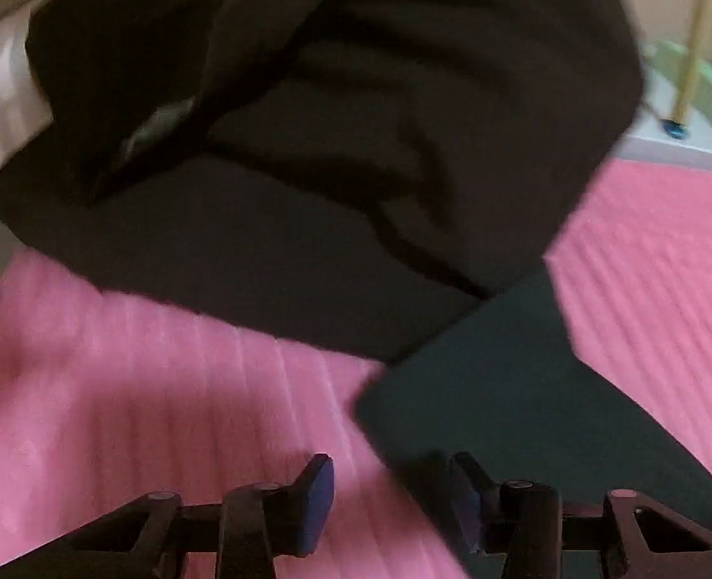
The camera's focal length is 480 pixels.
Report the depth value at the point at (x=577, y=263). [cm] The camera is 25.5 centimeters from the point at (x=577, y=263).
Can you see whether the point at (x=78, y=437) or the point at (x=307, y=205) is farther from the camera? It's the point at (x=307, y=205).
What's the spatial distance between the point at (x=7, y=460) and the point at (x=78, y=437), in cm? They're about 4.1 centimeters apart.
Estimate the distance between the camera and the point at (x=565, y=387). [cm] Somewhere near 17.7 centimeters.
